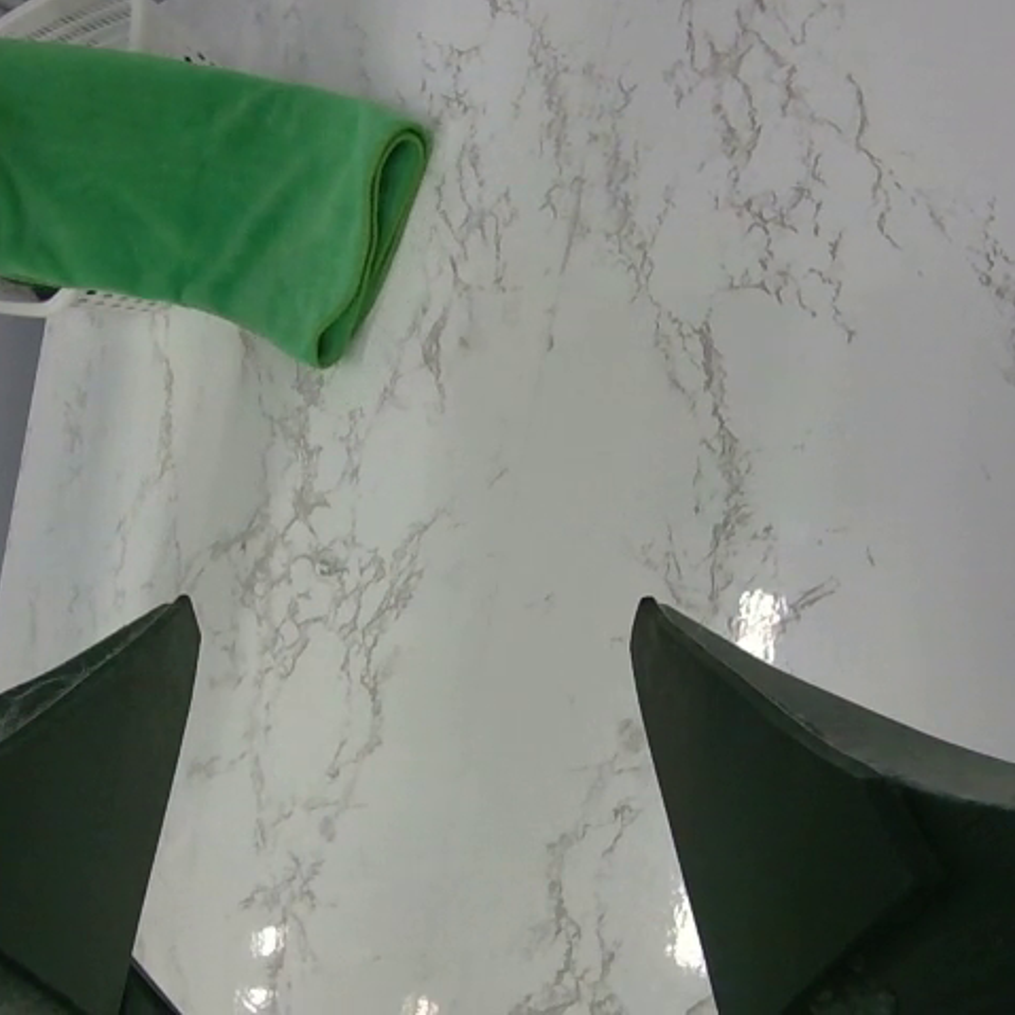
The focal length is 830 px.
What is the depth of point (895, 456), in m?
0.27
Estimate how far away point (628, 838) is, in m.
0.32
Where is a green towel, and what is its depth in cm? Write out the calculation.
Position in the image: (240, 198)
Endpoints: (127, 292), (188, 65)
Size in pixels = √((188 - 127)² + (292 - 65)²) = 235 px
Physical size ≈ 13.4 cm
Depth = focal length · physical size / size in pixels = 830 · 13.4 / 235 = 47.3 cm
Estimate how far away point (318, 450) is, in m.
0.48
